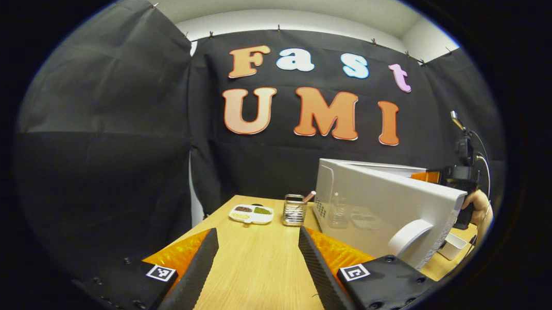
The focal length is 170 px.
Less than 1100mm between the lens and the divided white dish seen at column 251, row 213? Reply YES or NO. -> YES
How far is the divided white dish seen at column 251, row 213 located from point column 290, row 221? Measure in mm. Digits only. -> 151
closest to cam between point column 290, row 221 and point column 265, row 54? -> point column 290, row 221
